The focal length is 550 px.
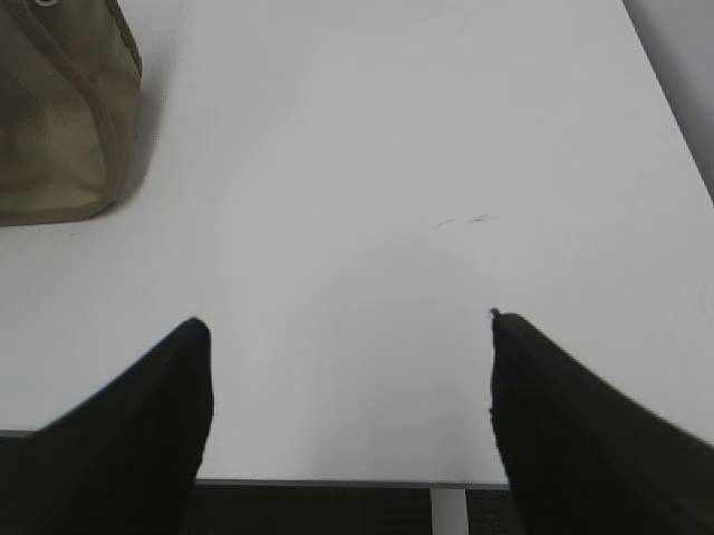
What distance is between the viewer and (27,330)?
353mm

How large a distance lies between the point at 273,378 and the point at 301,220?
11.9 centimetres

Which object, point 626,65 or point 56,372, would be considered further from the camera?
point 626,65

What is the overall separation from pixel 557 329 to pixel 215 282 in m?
0.226

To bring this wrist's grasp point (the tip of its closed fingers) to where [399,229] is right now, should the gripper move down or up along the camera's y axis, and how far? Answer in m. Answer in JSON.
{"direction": "up", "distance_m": 0.039}

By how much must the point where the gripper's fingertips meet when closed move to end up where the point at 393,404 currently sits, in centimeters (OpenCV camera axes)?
(2.1, 6.8, 20.4)

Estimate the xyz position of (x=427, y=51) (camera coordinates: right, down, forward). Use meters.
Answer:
(0.062, -0.178, 0.500)

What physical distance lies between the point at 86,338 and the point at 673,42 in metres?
0.552

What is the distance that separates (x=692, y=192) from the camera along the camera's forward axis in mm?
410

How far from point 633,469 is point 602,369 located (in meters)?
0.296

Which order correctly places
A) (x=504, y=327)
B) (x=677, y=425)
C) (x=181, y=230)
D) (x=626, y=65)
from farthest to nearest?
(x=626, y=65) → (x=181, y=230) → (x=677, y=425) → (x=504, y=327)

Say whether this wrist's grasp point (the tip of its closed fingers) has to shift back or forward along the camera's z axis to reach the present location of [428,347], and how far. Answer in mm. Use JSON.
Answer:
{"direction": "forward", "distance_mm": 223}

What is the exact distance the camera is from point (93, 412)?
0.082 meters

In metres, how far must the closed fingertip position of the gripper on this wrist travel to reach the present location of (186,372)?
0.037

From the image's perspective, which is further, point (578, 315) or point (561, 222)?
point (561, 222)

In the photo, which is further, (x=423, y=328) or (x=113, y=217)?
(x=113, y=217)

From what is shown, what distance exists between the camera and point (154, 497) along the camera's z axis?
0.088 m

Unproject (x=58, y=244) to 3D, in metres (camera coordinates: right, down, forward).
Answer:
(-0.212, -0.002, 0.389)

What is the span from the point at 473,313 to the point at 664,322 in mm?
121

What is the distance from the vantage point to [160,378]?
0.092 m

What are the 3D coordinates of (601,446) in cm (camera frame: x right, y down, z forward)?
(3.2, 2.6, 7.3)

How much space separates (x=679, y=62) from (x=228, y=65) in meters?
0.409

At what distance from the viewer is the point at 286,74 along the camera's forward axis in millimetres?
485

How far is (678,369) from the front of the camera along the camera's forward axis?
0.335 m

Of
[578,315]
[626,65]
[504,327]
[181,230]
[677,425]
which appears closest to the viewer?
[504,327]

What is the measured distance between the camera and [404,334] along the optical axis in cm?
34.8

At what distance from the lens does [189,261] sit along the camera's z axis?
0.380 meters
